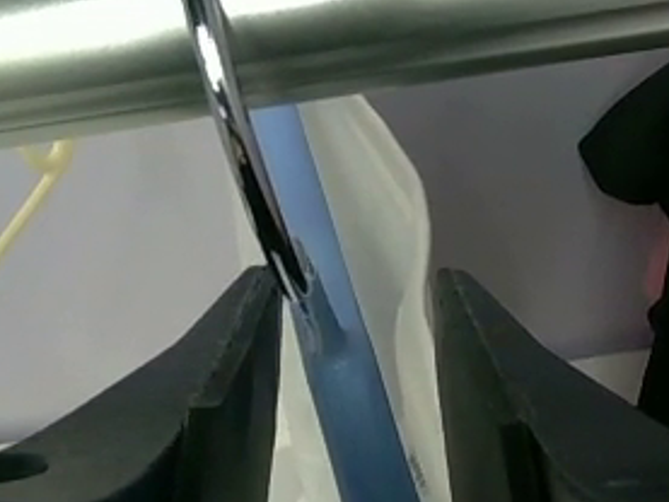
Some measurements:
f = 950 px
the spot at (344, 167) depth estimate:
25.8 cm.
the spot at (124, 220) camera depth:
49.1 cm.
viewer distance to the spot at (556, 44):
9.5 cm.
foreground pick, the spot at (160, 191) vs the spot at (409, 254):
The spot at (409, 254).
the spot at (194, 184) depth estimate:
47.2 cm.
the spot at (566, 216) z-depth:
51.7 cm.
